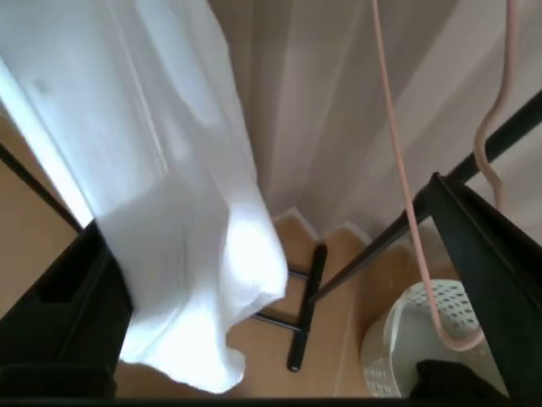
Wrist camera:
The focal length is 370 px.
> How far does the surface at (x=304, y=306) lie from the point of view of this shot? Reply in plain English.
The distance from the camera to the surface at (x=304, y=306) comes out to 118.4 centimetres.
> If I'm looking through this camera, how far away is the surface at (x=357, y=234)? Reply in plain English.
Measured from the camera, the surface at (x=357, y=234) is 132.5 centimetres away.
> How far is the surface at (x=417, y=381) from where the picture was taken? Reply in plain English.
In camera coordinates, the surface at (x=417, y=381) has a depth of 111.4 centimetres.
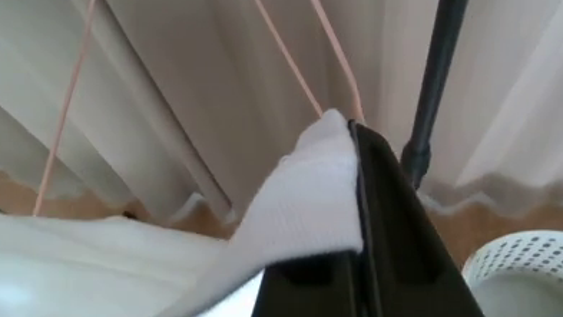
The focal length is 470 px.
> How far does the surface at (x=247, y=188) lie from the point of view of this shot? Reply in plain English.
The distance from the camera to the surface at (x=247, y=188) comes out to 129.1 centimetres.
> If I'm looking through this camera, how far away is the surface at (x=138, y=116)? Reply in plain English.
Measured from the camera, the surface at (x=138, y=116) is 106.0 centimetres away.
> How far is the surface at (x=222, y=86) from where the picture was taken? Reply in plain English.
In camera coordinates, the surface at (x=222, y=86) has a depth of 91.9 centimetres.
